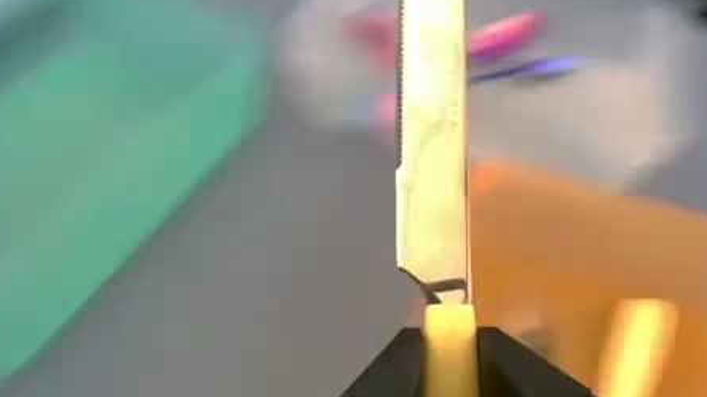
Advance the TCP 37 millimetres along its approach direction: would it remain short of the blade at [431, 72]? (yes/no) No
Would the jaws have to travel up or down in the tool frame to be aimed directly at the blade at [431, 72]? Up
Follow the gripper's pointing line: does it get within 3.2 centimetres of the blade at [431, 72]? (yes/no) No
